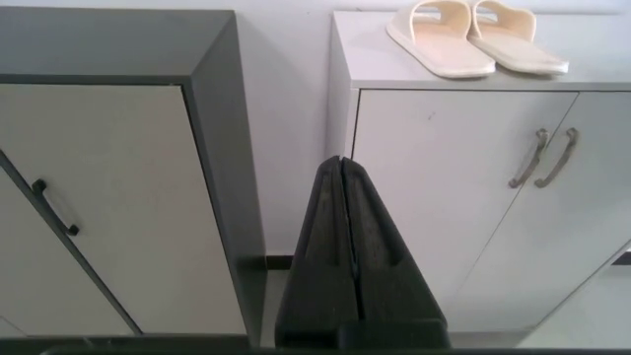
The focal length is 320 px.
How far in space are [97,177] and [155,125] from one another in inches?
5.03

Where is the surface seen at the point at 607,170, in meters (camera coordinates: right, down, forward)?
(0.430, -0.016, 0.464)

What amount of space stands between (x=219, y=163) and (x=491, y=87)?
376 millimetres

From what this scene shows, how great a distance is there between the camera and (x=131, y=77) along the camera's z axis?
358 millimetres

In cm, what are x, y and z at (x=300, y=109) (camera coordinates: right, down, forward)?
(-3.0, -15.3, 69.4)

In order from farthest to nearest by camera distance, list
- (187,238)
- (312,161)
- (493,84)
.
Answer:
1. (312,161)
2. (187,238)
3. (493,84)

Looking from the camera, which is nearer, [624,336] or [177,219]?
[177,219]

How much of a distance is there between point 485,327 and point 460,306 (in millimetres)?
140

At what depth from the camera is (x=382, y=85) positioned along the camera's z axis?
1.212 ft

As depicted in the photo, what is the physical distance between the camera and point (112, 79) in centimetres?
35.8

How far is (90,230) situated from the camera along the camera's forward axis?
0.497 m

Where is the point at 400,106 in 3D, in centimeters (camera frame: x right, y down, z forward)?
(10.4, -9.0, 38.5)

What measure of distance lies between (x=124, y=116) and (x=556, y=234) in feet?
2.275

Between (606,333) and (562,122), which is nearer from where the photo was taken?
(562,122)

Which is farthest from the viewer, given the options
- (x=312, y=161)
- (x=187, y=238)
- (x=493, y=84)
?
(x=312, y=161)

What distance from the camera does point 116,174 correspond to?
0.431 m

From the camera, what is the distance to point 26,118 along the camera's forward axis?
0.376 m

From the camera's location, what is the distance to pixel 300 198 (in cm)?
85.6

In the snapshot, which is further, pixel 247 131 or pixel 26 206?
pixel 247 131

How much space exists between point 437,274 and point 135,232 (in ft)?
1.755

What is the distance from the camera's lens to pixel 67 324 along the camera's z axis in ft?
2.222

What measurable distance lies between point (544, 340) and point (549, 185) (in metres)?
0.421

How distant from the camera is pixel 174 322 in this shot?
2.277 ft
